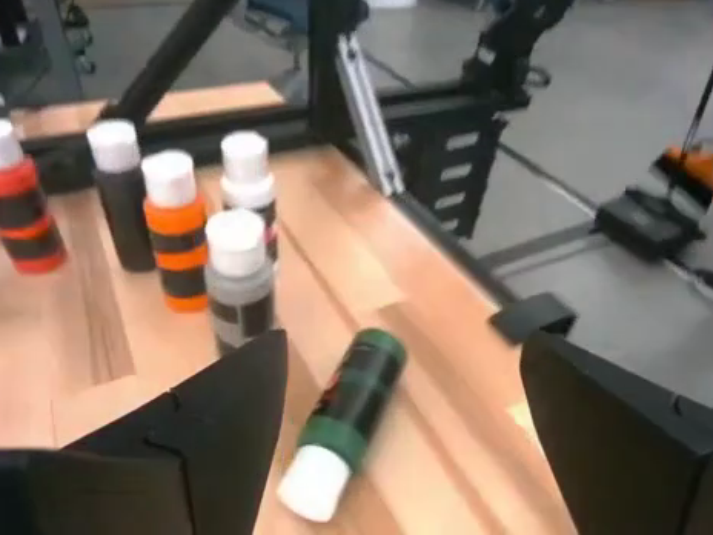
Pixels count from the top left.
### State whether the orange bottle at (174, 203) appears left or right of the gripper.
left

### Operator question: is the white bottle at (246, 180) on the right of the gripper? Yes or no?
no

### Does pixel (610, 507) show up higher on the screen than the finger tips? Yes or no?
no

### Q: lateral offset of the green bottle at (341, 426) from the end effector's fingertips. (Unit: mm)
24 mm to the left

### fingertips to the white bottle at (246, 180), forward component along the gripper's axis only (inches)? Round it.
8 in

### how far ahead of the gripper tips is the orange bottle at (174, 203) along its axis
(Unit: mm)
173 mm

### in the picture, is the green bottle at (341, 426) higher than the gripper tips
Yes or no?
no

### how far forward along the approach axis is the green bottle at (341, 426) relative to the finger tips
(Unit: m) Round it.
0.10 m

